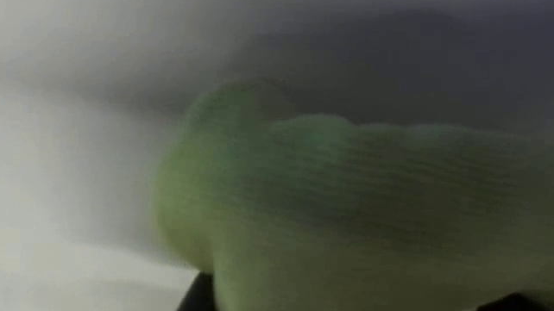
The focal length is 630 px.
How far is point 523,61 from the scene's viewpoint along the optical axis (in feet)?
0.476

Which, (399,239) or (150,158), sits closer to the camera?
(399,239)

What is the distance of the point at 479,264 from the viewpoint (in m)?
0.114

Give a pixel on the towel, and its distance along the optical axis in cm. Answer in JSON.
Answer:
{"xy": [330, 244], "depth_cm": 11.2}

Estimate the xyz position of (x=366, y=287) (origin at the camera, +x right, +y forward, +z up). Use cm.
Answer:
(1.6, 11.4, -2.4)

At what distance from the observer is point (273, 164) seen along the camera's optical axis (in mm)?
117

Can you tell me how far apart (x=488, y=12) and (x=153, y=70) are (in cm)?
7.3

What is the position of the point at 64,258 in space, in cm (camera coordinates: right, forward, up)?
(-5.3, 15.4, -2.6)

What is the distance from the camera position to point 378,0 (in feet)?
0.454

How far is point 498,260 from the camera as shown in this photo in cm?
11.4

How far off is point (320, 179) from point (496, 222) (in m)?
0.031

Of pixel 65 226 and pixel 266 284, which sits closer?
pixel 266 284

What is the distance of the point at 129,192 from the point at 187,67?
3.3 centimetres

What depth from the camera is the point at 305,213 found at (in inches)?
4.43

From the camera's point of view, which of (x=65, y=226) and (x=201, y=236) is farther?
(x=65, y=226)

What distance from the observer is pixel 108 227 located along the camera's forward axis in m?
0.151

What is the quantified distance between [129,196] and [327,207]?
58mm

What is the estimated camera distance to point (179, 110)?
0.144 m
